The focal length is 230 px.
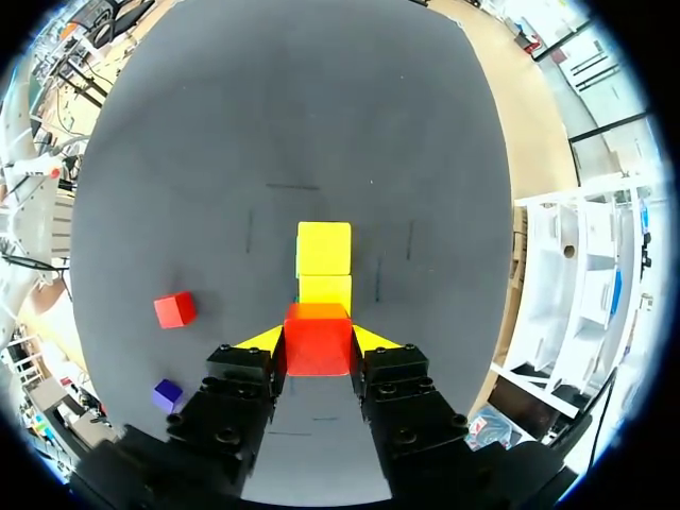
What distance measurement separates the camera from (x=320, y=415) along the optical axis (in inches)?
8.44

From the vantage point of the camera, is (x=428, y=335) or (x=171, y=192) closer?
(x=171, y=192)

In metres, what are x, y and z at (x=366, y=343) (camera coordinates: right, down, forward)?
(0.017, 0.041, 0.089)

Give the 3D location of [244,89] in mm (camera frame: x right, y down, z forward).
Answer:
(-96, -186, 203)

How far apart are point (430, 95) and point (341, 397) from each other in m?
0.40

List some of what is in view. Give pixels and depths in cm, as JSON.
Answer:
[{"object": "red cube", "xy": [317, 333], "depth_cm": 9.7}]

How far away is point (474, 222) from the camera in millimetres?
229

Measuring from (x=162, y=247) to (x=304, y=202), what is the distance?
16.4 cm

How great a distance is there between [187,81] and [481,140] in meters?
0.41

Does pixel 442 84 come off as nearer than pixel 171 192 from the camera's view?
No

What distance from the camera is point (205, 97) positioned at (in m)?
0.20

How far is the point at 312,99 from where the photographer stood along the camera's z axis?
21.1cm

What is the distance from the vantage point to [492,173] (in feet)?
0.76

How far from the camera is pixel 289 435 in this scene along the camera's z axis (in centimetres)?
21.1

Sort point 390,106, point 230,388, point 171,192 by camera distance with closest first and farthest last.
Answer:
point 230,388, point 171,192, point 390,106

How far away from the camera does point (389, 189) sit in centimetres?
21.9

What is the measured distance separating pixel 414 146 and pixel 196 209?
0.25 m

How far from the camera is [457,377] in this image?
0.757 feet
